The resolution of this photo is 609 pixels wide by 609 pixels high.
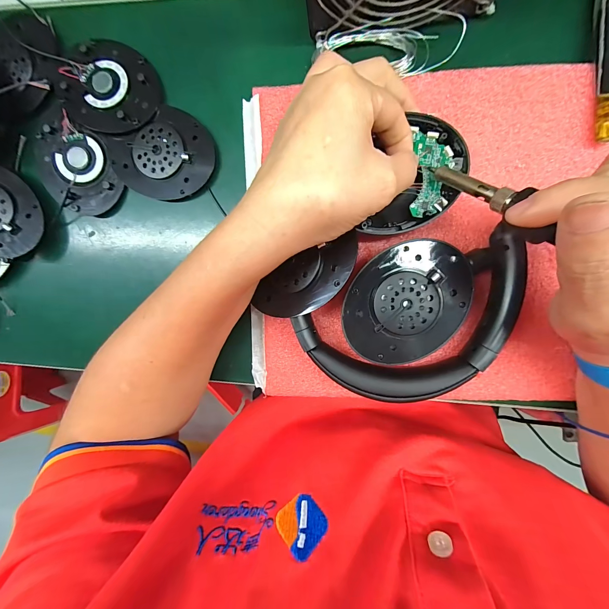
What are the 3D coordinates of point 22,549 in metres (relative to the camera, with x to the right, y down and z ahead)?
(-0.143, 0.124, 0.148)

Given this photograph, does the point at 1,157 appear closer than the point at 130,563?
No

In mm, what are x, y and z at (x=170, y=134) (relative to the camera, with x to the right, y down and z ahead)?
(-103, -131, 225)

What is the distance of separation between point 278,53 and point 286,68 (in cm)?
1.2

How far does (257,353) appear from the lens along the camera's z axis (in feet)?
0.804

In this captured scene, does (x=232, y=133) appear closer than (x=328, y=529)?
No

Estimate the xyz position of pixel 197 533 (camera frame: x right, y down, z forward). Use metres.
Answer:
(-0.058, 0.126, 0.160)

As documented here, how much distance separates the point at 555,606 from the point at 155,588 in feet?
0.605

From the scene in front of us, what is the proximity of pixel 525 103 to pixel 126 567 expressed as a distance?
0.346 meters

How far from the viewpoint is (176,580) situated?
14.2cm

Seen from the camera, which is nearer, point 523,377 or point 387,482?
point 387,482

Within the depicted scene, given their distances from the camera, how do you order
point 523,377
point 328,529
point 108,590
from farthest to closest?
point 523,377
point 328,529
point 108,590

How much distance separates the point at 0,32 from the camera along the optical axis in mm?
233

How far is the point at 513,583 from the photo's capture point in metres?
0.142

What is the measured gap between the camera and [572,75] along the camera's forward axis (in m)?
0.192

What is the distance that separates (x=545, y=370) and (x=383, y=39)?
0.262 m

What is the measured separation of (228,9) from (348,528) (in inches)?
13.95

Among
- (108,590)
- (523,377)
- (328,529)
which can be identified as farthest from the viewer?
(523,377)

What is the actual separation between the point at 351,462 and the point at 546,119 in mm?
264

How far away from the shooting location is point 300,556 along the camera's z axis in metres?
0.146

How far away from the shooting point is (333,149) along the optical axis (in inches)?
5.19

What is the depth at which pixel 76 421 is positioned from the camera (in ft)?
0.630

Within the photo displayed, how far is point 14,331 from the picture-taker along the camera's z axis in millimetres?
272
